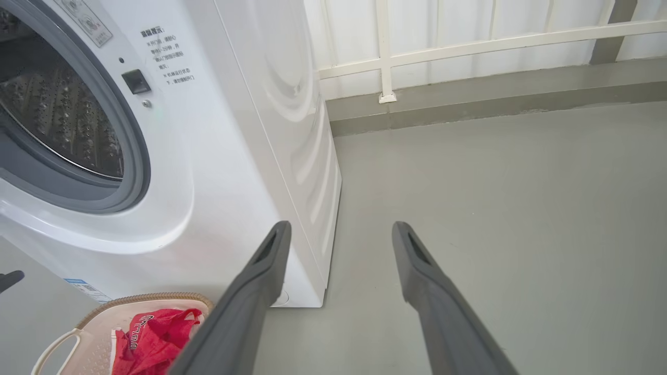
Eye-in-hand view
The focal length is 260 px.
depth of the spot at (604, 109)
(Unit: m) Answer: 0.835 m.
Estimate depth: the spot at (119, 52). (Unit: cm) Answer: 22.8 cm.
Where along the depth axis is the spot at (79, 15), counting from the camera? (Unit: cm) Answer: 20.8 cm.
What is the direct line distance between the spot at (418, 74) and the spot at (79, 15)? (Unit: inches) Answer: 46.0 in.
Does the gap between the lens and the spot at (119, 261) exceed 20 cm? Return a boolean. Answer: True
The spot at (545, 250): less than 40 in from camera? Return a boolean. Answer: True
